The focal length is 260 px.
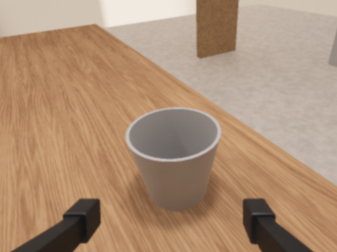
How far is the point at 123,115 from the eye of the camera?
0.44 metres

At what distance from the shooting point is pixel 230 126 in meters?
0.39

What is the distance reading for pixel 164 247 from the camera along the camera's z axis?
23.8cm

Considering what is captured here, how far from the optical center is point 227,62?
108.70 inches

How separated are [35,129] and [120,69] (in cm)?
26.3

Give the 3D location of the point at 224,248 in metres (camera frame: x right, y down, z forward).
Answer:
(0.049, 0.108, 0.231)

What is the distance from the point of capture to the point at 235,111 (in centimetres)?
189.7

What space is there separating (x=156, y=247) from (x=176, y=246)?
0.71 inches

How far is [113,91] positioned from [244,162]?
30.8 cm

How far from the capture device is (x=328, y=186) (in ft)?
0.92

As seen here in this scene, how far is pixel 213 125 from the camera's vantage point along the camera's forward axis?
0.865ft

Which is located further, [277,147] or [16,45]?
[16,45]

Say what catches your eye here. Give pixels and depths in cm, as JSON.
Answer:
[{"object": "cup", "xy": [174, 142], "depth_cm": 30.5}]

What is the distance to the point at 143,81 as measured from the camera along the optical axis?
21.95 inches

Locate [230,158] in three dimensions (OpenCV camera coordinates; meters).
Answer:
(0.078, 0.041, 0.331)

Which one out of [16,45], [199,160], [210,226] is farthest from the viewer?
[16,45]

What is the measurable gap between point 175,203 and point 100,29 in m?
0.89

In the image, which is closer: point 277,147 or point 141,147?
point 141,147
